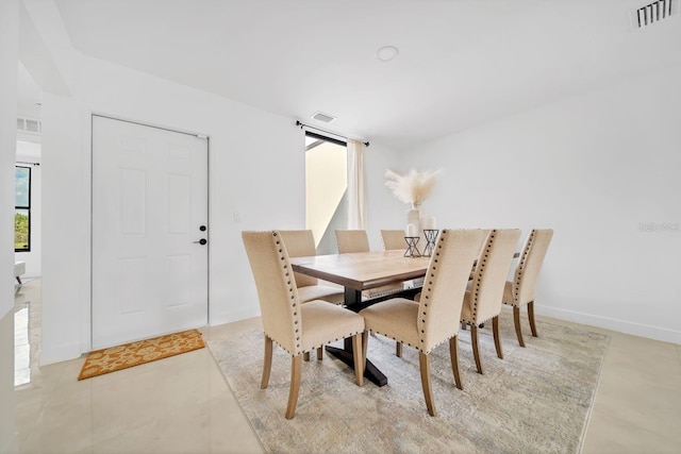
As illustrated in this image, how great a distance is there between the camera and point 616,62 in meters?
2.29

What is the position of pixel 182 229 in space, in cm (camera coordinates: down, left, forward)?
(2, 161, 265)

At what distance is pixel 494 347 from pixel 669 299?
174 cm

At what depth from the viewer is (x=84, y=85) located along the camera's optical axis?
2.15 m

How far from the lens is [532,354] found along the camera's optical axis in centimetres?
208

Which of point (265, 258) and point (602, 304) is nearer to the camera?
point (265, 258)

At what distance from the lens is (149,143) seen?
248cm

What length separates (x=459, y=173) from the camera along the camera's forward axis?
12.7 ft

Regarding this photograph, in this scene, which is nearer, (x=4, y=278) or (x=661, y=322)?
(x=4, y=278)

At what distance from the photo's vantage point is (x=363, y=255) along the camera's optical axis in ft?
7.80

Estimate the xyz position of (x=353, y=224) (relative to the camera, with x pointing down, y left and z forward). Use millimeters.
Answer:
(-33, -205, 4016)

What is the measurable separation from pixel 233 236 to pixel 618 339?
389 centimetres

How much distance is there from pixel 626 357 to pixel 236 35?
3.90 meters

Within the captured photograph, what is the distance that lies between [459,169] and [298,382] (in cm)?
360

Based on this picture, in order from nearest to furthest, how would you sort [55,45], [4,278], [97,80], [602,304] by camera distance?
[4,278] → [55,45] → [97,80] → [602,304]

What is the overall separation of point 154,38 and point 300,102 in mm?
1363

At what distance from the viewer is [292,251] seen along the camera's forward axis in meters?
2.42

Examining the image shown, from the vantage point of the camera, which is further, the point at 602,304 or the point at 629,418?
the point at 602,304

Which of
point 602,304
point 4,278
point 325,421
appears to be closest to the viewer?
point 4,278

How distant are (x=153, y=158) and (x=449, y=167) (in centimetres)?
377

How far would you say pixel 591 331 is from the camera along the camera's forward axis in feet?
8.43

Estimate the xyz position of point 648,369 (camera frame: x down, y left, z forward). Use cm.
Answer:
(103, -223, 188)

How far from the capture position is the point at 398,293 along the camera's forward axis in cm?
226
